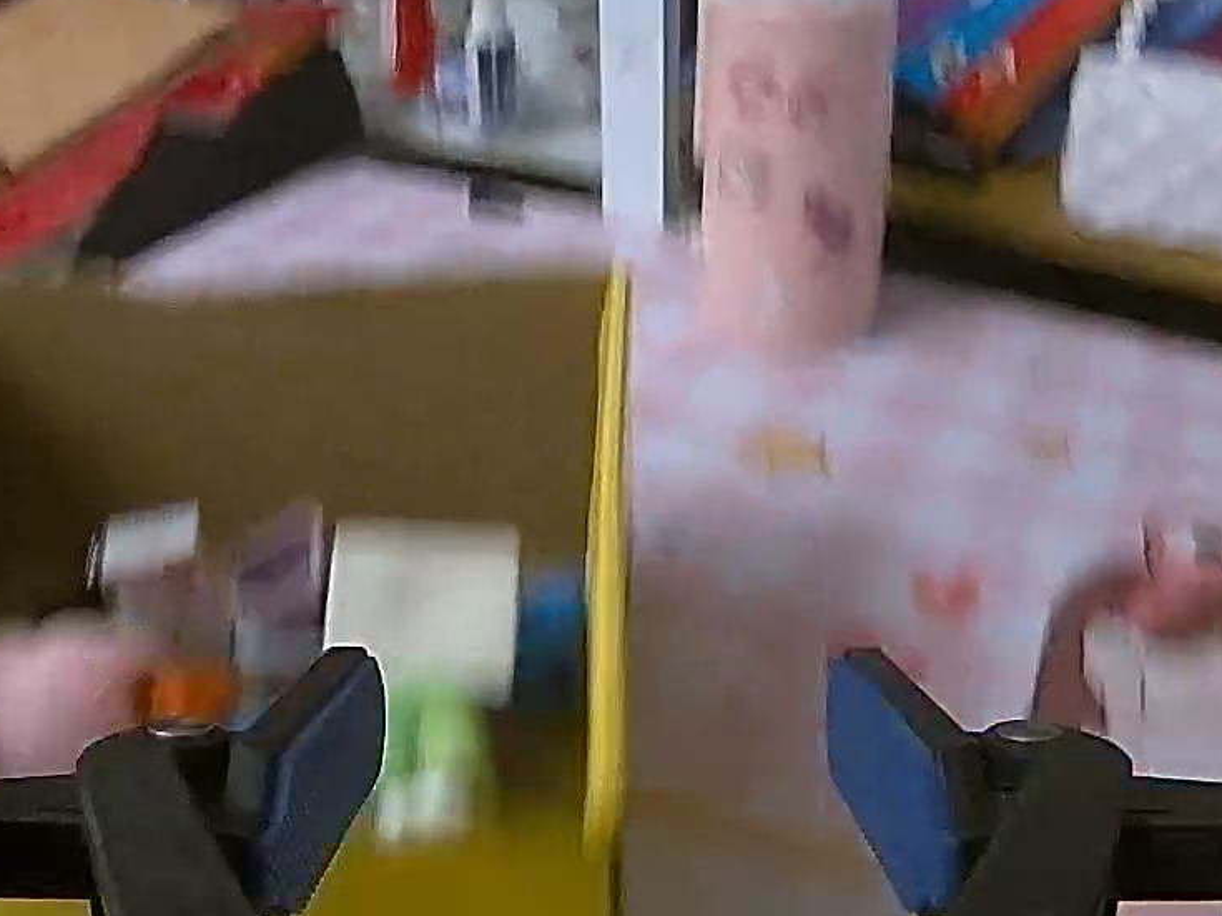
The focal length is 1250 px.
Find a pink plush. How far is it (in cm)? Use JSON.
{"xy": [27, 695], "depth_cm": 30.2}
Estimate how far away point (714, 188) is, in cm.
55.2
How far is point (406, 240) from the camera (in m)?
0.68
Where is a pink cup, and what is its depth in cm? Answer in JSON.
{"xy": [793, 42], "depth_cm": 49.8}
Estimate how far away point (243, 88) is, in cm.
72.8
